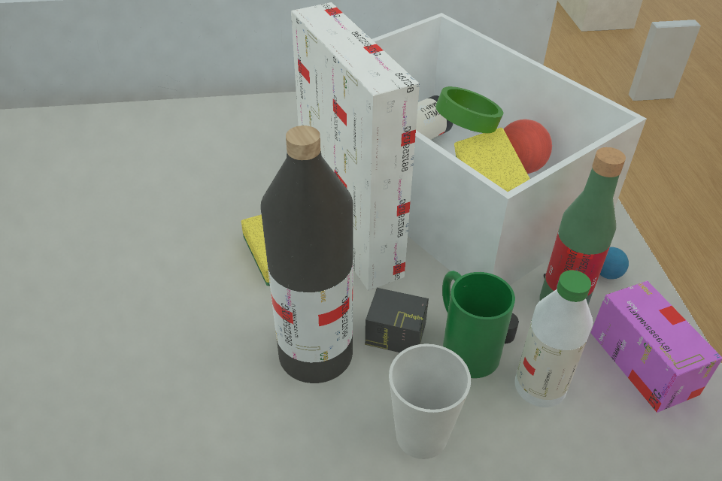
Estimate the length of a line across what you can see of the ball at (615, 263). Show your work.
True size ~ 4.0 cm
Opposite edges: (610, 279), (621, 250)
Size in pixels = sqrt((621 - 610)**2 + (279 - 250)**2) = 31 px
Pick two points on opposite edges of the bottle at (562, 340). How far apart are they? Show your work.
True size ~ 5.6 cm
Opposite edges: (529, 329), (583, 347)
Size in pixels = sqrt((583 - 529)**2 + (347 - 329)**2) = 57 px
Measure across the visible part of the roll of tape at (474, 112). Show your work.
True size ~ 8.6 cm
Opposite edges: (439, 96), (498, 123)
Size in pixels = sqrt((498 - 439)**2 + (123 - 96)**2) = 65 px
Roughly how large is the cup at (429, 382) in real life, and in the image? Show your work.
True size ~ 11.6 cm
Opposite edges: (425, 344), (438, 453)
Size in pixels = sqrt((438 - 425)**2 + (453 - 344)**2) = 110 px
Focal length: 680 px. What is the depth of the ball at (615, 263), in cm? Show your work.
Distance from the camera = focal length * true size / size in pixels = 680 * 4.0 / 31 = 87.7 cm
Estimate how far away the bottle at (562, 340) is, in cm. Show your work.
Distance from the camera = focal length * true size / size in pixels = 680 * 5.6 / 57 = 66.8 cm
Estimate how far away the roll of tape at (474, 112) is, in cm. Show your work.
Distance from the camera = focal length * true size / size in pixels = 680 * 8.6 / 65 = 90.0 cm
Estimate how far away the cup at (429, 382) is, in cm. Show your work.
Distance from the camera = focal length * true size / size in pixels = 680 * 11.6 / 110 = 71.7 cm
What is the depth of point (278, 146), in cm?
110.5
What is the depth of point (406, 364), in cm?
68.8
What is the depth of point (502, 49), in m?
1.002
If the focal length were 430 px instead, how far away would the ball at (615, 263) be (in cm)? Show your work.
Distance from the camera = focal length * true size / size in pixels = 430 * 4.0 / 31 = 55.5 cm
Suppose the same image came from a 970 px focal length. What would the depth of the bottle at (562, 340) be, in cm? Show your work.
Distance from the camera = focal length * true size / size in pixels = 970 * 5.6 / 57 = 95.3 cm
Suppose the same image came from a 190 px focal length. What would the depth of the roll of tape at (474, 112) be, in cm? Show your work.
Distance from the camera = focal length * true size / size in pixels = 190 * 8.6 / 65 = 25.1 cm
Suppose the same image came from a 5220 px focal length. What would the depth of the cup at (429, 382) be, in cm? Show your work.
Distance from the camera = focal length * true size / size in pixels = 5220 * 11.6 / 110 = 550.5 cm
